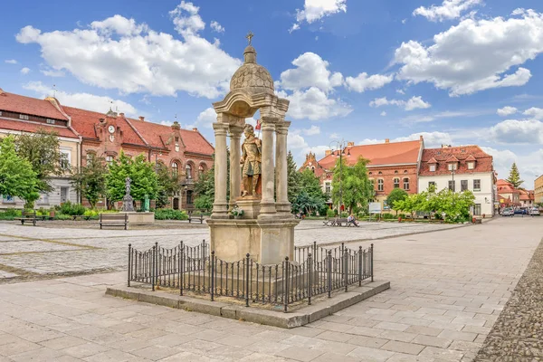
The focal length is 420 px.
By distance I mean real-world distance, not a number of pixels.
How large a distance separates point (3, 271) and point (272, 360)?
9.70 m

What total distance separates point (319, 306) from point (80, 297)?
16.0 ft

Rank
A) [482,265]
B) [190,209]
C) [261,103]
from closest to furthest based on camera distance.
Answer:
[261,103], [482,265], [190,209]

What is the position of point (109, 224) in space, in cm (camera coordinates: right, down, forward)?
(-1121, 303, 2903)

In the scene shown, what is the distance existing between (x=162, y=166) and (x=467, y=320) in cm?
5591

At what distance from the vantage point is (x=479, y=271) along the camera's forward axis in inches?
482

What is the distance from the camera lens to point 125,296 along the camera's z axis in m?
8.55

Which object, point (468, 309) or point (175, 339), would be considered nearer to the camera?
point (175, 339)

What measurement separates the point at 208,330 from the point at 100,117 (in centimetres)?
5906

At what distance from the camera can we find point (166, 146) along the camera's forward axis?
211 feet

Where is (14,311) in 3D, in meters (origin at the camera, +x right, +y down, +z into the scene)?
(-4.47, 2.28, 7.32)

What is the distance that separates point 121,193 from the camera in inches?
1874

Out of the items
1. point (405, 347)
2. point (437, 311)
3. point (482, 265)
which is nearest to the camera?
point (405, 347)

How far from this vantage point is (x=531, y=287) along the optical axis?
10.0m

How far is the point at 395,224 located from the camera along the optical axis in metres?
43.6

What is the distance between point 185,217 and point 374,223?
20.4 m

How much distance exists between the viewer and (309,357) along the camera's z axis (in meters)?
5.19

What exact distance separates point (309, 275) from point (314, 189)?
59.0 m

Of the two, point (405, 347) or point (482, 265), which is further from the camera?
point (482, 265)

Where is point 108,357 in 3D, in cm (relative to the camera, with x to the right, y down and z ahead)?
(-201, 218, 518)

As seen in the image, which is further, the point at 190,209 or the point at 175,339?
the point at 190,209

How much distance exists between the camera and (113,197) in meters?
48.0

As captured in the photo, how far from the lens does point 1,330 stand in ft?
20.4
